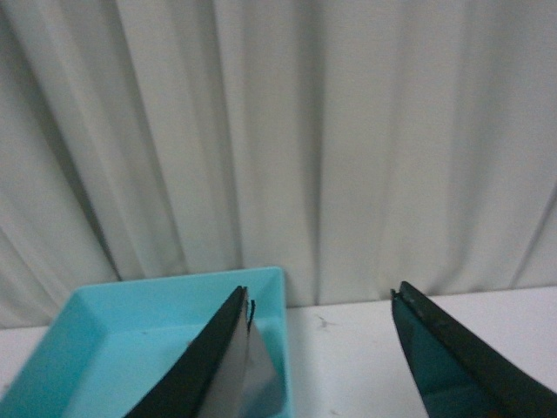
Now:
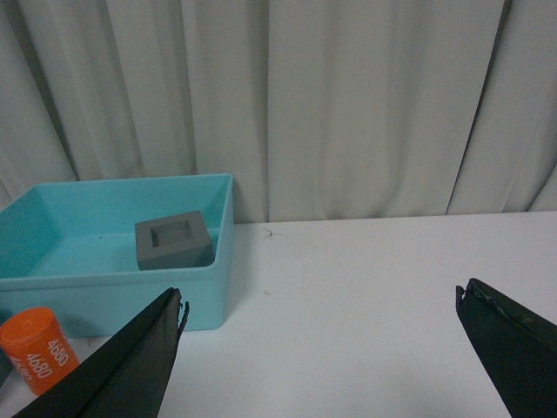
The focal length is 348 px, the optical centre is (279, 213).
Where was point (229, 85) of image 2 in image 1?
[278, 185]
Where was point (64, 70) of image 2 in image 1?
[102, 178]
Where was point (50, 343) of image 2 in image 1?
out of view
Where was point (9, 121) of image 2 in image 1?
[47, 231]
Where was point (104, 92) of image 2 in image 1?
[144, 199]
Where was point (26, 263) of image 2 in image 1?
[74, 377]
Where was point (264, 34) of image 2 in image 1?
[316, 131]
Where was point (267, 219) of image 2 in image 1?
[316, 302]
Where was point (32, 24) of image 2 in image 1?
[68, 137]
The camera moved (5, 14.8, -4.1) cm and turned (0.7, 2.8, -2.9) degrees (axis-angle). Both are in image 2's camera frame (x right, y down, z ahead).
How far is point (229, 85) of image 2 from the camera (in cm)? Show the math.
In image 1: (278, 185)
Lens distortion: small
With the camera's turn undone = (278, 185) rotated by (-0.7, -2.8, 2.9) degrees = (262, 189)
Disparity in y = 189 − 85 = 104 px
Pixels from centre = 189 − 213 = -24 px
Depth = (focal length × move down − pixels from centre × move ahead) / disparity = (348 × 14.8 − (-24) × (-4.1)) / 104 = (5150.4 − 98.4) / 104 = 5052 / 104 = 48.6 cm
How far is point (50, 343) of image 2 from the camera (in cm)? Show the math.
In image 1: out of view, so can't triangulate
Depth ≈ 32.5 cm
